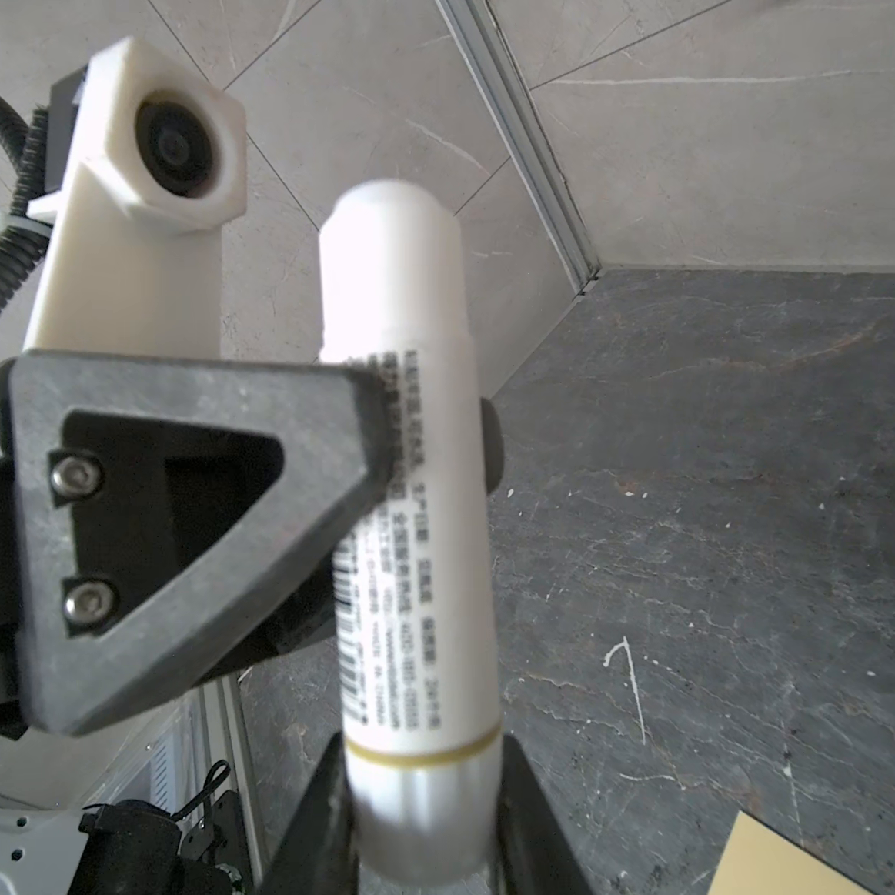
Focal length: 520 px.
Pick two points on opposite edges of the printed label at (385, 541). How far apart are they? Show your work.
Actual size ≈ 1.4 cm
Edge pixels: (338, 545), (430, 539)
Size in pixels = √((430 - 338)² + (545 - 539)²) = 92 px
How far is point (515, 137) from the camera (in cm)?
67.3
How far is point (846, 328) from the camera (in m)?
0.429
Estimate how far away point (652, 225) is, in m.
0.641
